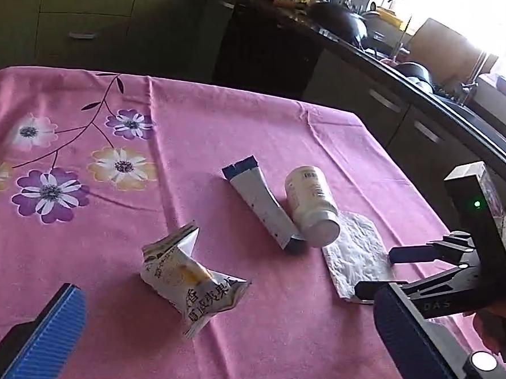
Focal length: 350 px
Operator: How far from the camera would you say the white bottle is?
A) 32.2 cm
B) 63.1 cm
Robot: A
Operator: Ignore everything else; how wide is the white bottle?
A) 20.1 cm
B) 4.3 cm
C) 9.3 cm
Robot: B
